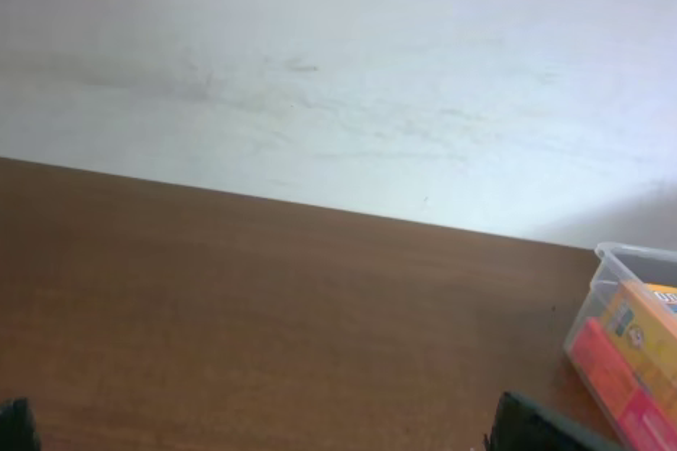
Tell me the distance between the camera and the box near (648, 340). Answer: 32.4cm
The box, relative to the gripper: left side or right side? Answer: Right
